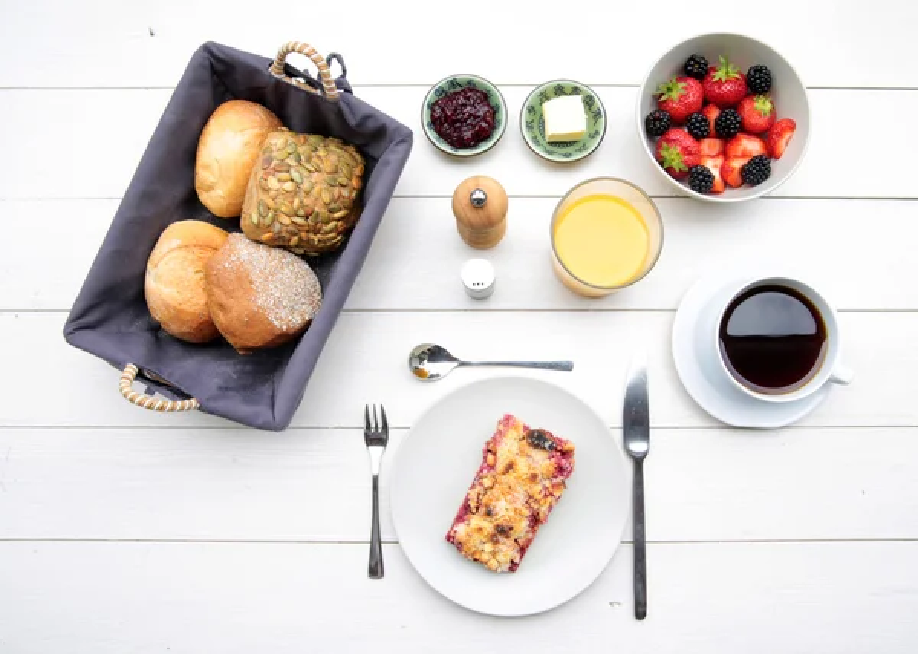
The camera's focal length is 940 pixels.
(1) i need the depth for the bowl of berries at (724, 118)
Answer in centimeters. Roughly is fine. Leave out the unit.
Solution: 76
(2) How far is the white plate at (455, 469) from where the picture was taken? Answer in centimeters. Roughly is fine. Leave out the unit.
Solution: 77
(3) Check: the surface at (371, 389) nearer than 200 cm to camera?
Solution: Yep
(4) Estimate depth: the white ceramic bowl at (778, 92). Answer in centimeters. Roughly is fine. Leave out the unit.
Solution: 77
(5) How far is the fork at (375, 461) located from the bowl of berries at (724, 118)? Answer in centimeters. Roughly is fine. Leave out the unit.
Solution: 40
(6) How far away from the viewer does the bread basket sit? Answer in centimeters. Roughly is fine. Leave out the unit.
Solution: 76
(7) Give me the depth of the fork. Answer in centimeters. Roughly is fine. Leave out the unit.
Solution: 78
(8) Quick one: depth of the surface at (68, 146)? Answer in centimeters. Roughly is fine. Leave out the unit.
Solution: 82
